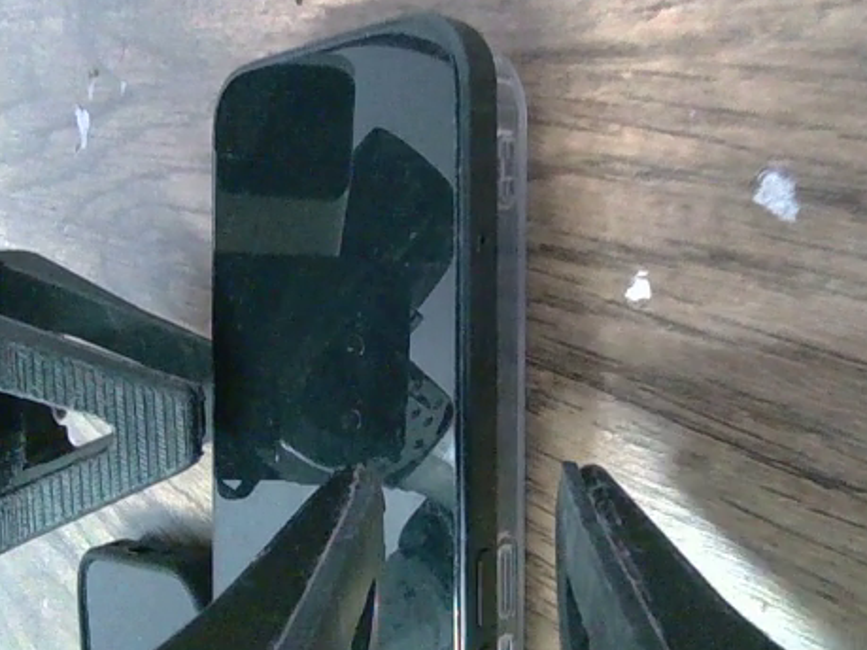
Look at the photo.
**Up or down, and how much, to bring the fingers in line with the phone at (371, 144) in the wrist camera picture? (in millimetres) Use signs: + is up.**
36

**find the forward offset of the phone at (371, 144) from the fingertips along the gripper's axis
(in millimetres)**
40

**How far left or right should I steer the arm to line up with the phone at (371, 144)? (in millimetres) Use signs: + is right.**
-16

